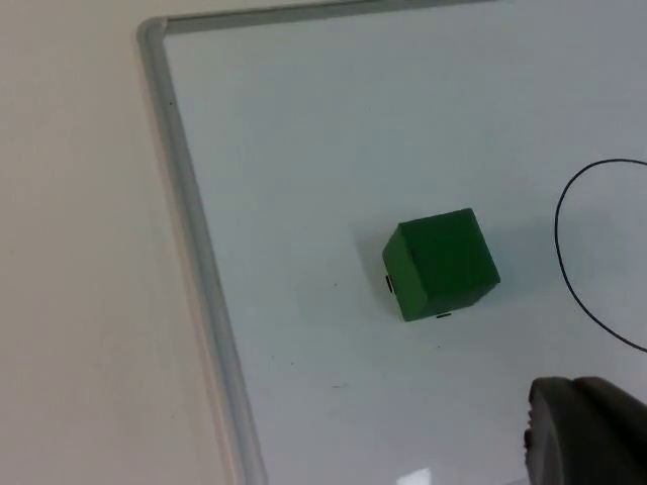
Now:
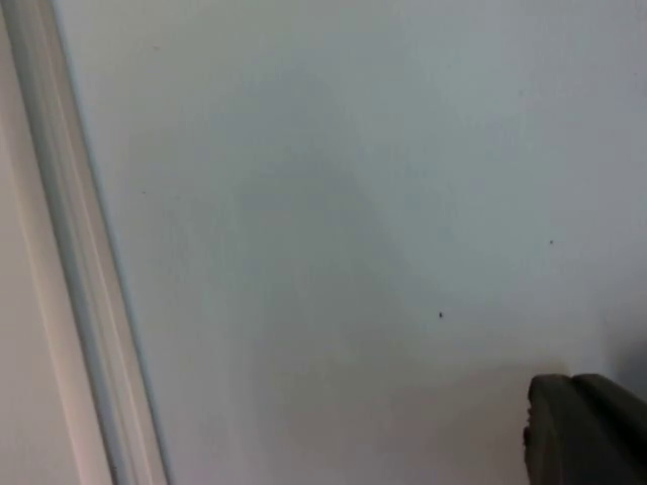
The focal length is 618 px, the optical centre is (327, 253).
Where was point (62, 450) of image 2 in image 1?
[183, 273]
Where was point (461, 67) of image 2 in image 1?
[319, 170]
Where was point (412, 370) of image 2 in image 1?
[301, 255]
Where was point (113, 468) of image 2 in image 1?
[201, 279]
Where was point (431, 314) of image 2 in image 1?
[307, 240]
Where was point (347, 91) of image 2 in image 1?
[283, 173]
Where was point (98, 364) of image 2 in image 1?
[197, 248]
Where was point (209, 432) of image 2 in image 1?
[234, 270]
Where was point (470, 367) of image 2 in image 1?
[319, 255]
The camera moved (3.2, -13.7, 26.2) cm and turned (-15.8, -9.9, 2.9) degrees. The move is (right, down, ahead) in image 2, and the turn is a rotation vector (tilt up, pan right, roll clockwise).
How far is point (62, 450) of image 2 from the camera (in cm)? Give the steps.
Same point in image 1: (183, 273)
Lens distortion: small
With the camera's turn undone = (183, 273) rotated by (15.8, 9.9, -2.9) degrees = (287, 106)
Disparity in y = 106 - 450 = -344 px
Pixels from centre = 106 - 253 = -147 px
Depth = (focal length · move down - pixels from centre · move ahead) / disparity = (618 · (-13.7) - (-147) · 26.2) / (-344) = (-8466.6 - (-3851.4)) / (-344) = -4615.2 / (-344) = 13.4 cm
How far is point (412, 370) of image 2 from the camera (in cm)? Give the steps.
Same point in image 1: (301, 255)
Lens distortion: small
With the camera's turn undone = (301, 255) rotated by (15.8, 9.9, -2.9) degrees = (406, 78)
Disparity in y = 78 - 370 = -292 px
Pixels from centre = 78 - 253 = -175 px
Depth = (focal length · move down - pixels from centre · move ahead) / disparity = (618 · (-13.7) - (-175) · 26.2) / (-292) = (-8466.6 - (-4585)) / (-292) = -3881.6 / (-292) = 13.3 cm
